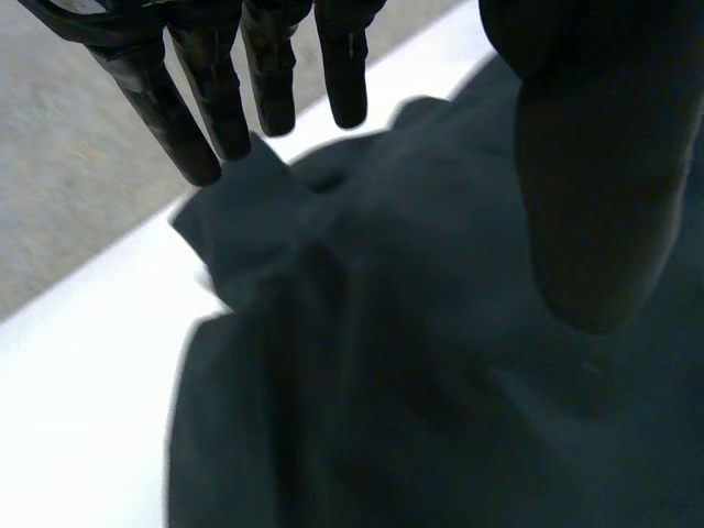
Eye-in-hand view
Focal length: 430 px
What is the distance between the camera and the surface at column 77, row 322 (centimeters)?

Close to 47.3 centimeters.

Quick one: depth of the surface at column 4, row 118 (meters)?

It's about 0.528 meters away.

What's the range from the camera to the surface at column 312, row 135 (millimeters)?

636 millimeters or so.

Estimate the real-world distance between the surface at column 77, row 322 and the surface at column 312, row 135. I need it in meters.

About 0.390 meters apart.

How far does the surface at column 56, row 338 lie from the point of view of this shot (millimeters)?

It's 462 millimeters away.

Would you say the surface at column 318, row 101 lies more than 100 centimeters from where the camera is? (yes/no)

No.

